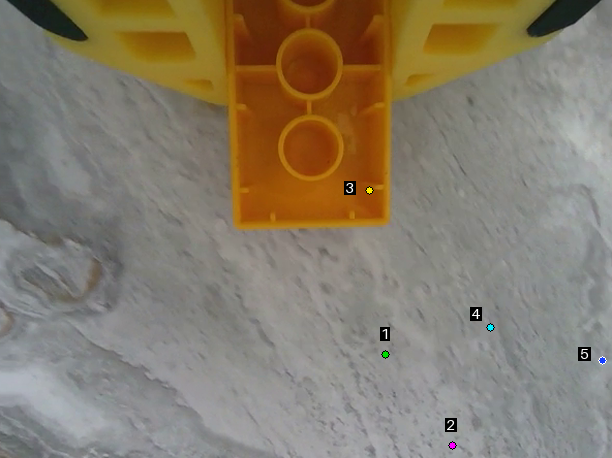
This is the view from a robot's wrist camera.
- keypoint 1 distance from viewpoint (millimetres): 113
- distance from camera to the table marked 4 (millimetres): 113
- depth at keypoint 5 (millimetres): 116
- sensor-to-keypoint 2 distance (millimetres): 119
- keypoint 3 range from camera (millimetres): 87
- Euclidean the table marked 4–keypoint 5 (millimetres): 38
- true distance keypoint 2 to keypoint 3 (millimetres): 86
